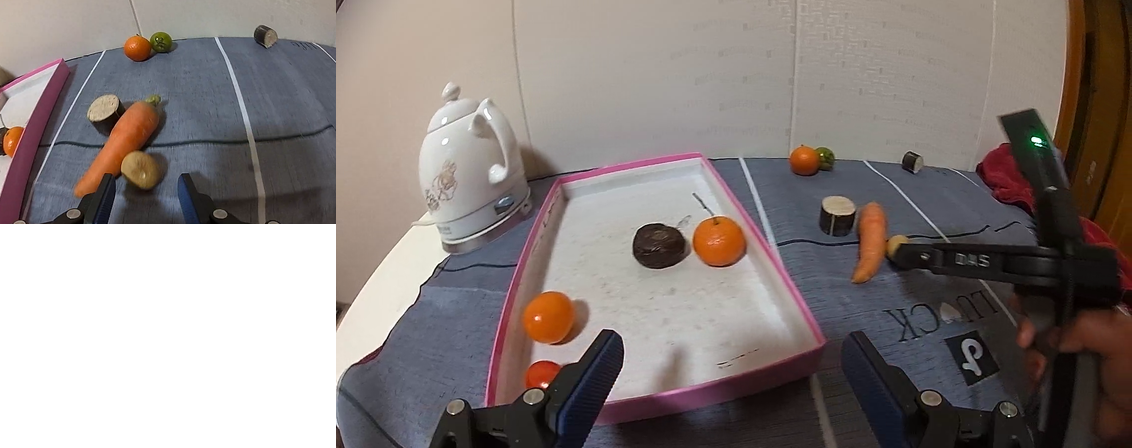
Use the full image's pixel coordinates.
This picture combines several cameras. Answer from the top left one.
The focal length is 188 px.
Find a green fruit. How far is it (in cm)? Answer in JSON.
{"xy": [161, 42], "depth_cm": 24.5}
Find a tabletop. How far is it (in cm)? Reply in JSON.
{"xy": [287, 98], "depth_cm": 15.3}
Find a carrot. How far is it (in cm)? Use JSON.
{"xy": [124, 142], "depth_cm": 14.1}
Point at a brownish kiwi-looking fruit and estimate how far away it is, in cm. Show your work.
Position in the image: (141, 170)
Endpoints: (126, 154), (156, 184)
Span in pixels = sqrt((156 - 126)^2 + (184 - 154)^2) = 42 px
Physical span: about 2.9 cm
Distance from the camera = focal length * physical span / span in pixels = 188 * 2.9 / 42 = 13.0 cm
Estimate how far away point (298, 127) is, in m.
0.129
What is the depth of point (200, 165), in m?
0.136
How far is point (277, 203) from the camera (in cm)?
9.9
